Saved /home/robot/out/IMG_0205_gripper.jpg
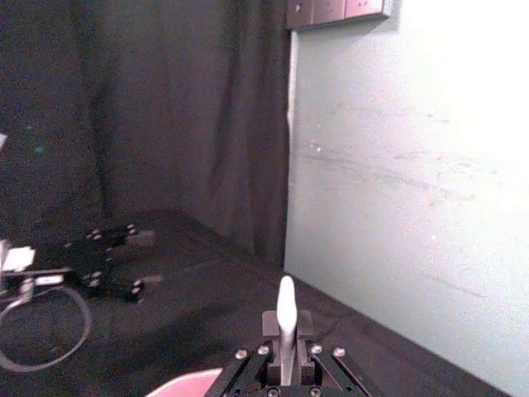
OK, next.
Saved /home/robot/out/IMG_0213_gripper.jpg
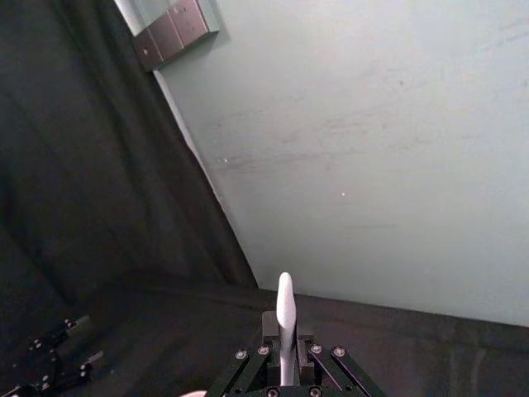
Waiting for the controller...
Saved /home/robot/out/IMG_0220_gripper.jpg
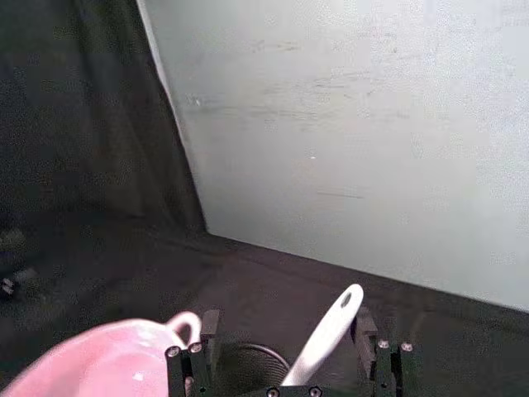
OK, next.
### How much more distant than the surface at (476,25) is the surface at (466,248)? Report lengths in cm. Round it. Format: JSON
{"result_cm": 17}

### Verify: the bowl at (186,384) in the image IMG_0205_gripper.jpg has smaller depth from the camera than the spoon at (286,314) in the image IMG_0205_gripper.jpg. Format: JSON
{"result": false}

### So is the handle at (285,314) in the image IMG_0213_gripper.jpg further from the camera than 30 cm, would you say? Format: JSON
{"result": false}

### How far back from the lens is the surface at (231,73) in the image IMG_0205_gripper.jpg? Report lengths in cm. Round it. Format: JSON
{"result_cm": 82}

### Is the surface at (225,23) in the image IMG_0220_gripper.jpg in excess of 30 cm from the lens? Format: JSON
{"result": true}

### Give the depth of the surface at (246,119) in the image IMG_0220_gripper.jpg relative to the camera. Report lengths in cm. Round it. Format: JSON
{"result_cm": 80}

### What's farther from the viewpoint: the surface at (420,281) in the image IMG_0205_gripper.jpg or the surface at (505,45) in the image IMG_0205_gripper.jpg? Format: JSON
{"result": "surface at (420,281) in the image IMG_0205_gripper.jpg"}

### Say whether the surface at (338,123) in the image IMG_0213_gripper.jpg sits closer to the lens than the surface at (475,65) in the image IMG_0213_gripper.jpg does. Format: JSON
{"result": false}

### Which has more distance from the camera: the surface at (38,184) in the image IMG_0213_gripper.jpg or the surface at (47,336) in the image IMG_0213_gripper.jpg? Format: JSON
{"result": "surface at (38,184) in the image IMG_0213_gripper.jpg"}

